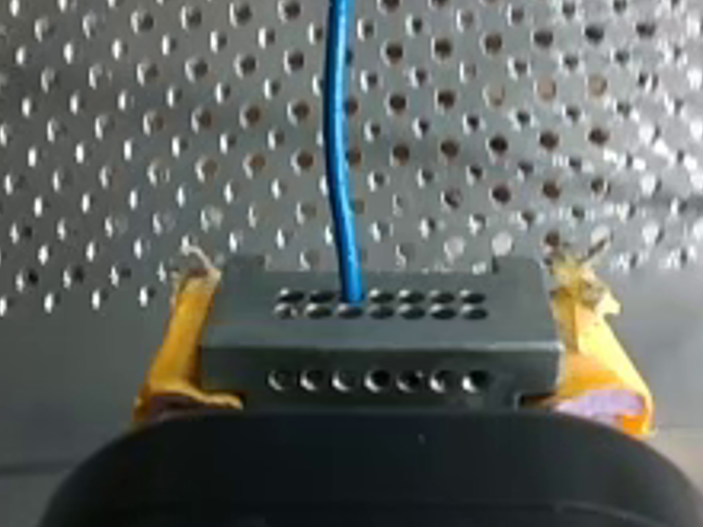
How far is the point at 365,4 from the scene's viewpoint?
401mm

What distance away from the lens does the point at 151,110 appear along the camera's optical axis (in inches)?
16.40

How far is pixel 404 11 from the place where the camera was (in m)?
0.399

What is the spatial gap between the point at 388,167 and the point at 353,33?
0.058 metres

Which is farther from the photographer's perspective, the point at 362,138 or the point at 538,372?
the point at 362,138

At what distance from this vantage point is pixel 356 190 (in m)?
0.413

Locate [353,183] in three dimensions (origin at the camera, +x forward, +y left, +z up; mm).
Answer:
(413, -1, 34)

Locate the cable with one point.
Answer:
[343,68]

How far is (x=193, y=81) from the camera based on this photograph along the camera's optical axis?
0.412 m

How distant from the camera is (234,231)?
42.2 cm

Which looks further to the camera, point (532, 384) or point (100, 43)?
point (100, 43)

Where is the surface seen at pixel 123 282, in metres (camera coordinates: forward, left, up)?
(0.430, 0.101, -0.009)

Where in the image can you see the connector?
(375, 317)

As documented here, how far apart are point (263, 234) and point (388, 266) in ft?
0.184

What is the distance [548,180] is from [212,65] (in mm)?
151

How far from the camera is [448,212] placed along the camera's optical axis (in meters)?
0.411

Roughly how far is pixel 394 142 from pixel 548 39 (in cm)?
7.6

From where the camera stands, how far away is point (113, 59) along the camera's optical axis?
411 millimetres
